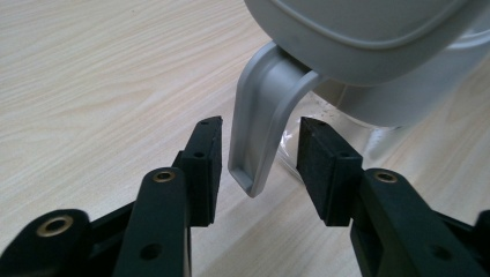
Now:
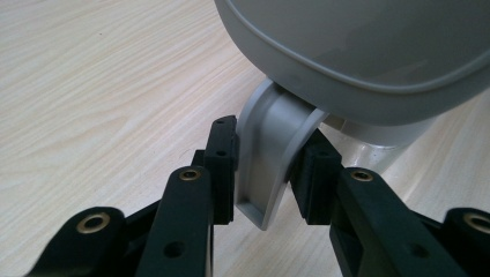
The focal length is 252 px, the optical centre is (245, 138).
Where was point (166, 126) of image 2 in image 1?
[189, 102]
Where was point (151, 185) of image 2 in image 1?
[171, 154]
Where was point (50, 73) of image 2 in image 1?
[83, 42]
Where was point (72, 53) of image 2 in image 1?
[105, 26]
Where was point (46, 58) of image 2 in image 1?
[81, 28]
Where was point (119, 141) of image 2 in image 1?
[143, 111]
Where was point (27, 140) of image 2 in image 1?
[57, 100]
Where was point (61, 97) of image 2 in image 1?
[92, 65]
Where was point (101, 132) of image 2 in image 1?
[126, 100]
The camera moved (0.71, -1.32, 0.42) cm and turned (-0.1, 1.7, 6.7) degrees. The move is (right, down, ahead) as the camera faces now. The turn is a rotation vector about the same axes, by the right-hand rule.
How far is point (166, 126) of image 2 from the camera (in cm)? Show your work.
Same point in image 1: (189, 102)
Lens distortion: small
Without the rotation = (189, 102) rotated by (0.1, -1.7, -6.7) degrees = (177, 109)
Parallax in y = 109 - 126 = -17 px
Pixels from centre = 109 - 138 = -29 px
Depth = (focal length * move down - pixels from centre * move ahead) / parallax = (252 * (-1.32) - (-29) * 0.42) / (-17) = (-332.64 - (-12.18)) / (-17) = -320.46 / (-17) = 18.9 cm
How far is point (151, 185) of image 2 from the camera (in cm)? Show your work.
Same point in image 1: (171, 154)
Lens distortion: small
Without the rotation = (171, 154) rotated by (0.1, -1.7, -6.7) degrees = (165, 163)
Parallax in y = 163 - 185 = -22 px
Pixels from centre = 163 - 138 = 25 px
Depth = (focal length * move down - pixels from centre * move ahead) / parallax = (252 * (-1.32) - 25 * 0.42) / (-22) = (-332.64 - 10.5) / (-22) = -343.14 / (-22) = 15.6 cm
